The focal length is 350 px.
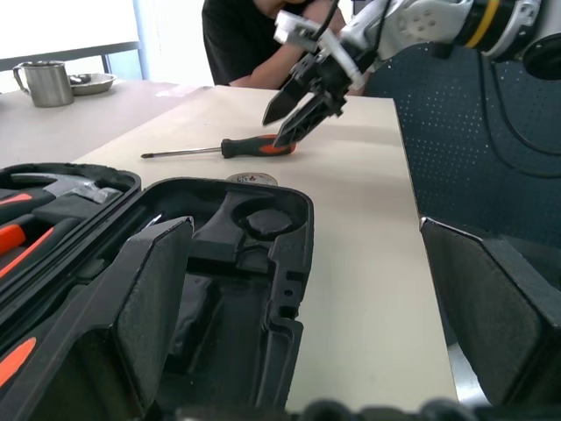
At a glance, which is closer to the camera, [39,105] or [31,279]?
[31,279]

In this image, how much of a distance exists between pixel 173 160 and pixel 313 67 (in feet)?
0.612

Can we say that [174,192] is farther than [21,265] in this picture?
Yes

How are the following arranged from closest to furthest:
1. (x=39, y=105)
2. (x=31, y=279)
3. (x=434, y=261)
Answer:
(x=434, y=261)
(x=31, y=279)
(x=39, y=105)

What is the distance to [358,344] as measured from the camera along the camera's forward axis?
0.609ft

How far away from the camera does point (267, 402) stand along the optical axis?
0.136m

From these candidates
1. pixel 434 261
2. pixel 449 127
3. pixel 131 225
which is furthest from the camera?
pixel 449 127

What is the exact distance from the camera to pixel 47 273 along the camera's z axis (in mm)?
194

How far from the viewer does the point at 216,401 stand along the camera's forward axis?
0.150 meters

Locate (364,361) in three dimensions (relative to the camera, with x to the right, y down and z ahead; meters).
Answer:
(0.044, 0.077, 0.177)

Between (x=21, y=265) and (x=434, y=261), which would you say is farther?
(x=21, y=265)

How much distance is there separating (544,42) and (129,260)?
403 mm

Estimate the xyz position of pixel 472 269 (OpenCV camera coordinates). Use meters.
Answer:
(0.044, 0.013, 0.078)

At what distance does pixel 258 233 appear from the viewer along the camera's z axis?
249mm

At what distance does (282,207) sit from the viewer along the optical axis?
0.915 ft

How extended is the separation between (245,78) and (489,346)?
0.962 metres

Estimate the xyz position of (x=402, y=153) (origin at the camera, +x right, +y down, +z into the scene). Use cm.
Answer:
(15.3, -7.2, 42.3)

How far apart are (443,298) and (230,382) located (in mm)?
109

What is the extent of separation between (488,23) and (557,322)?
36.3 cm

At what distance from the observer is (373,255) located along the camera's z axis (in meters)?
0.251

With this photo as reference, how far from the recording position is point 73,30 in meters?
1.030

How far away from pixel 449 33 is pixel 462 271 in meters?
0.336

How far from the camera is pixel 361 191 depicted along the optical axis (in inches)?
13.32
